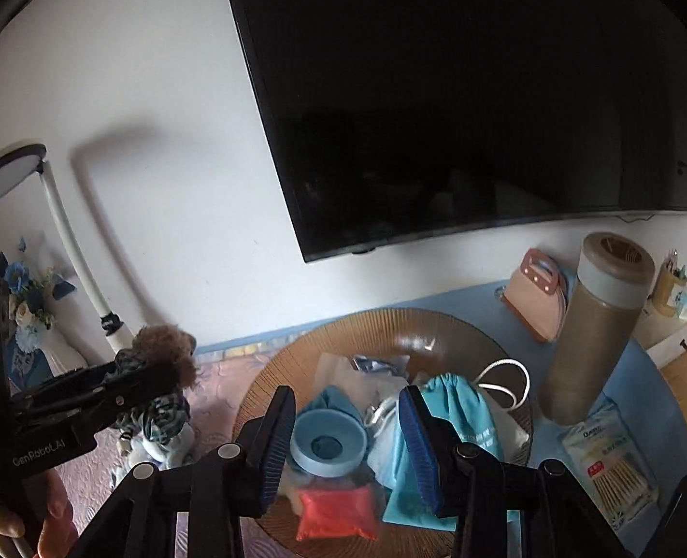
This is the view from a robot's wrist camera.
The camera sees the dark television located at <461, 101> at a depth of 9.5 inches.
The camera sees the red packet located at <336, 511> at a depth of 7.3 inches.
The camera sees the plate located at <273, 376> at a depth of 12.2 inches.
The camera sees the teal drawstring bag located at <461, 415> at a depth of 8.0 inches.
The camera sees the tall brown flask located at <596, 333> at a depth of 6.9 inches.
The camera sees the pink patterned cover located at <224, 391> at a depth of 15.1 inches.
